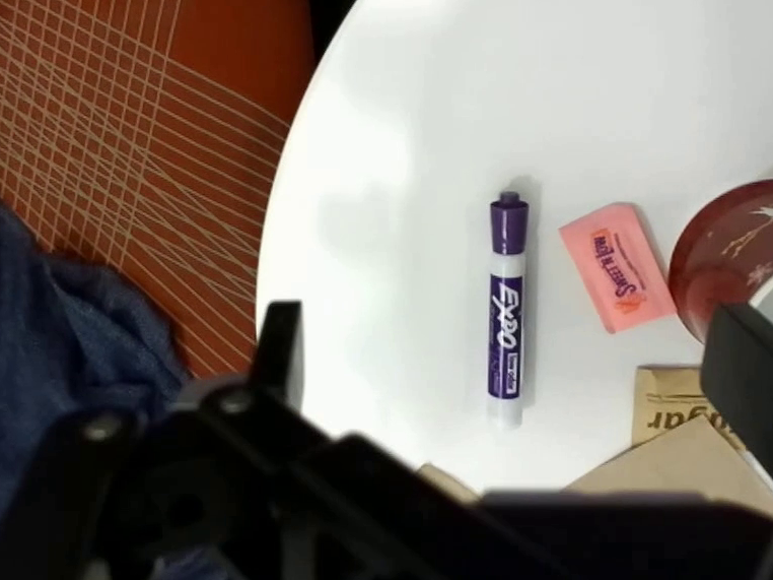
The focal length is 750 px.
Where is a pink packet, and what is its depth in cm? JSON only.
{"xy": [606, 240], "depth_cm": 35.6}
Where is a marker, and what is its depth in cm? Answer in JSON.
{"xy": [506, 207], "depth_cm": 34.6}
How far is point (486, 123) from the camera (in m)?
0.346
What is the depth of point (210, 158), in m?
0.640
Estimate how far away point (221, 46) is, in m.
0.613
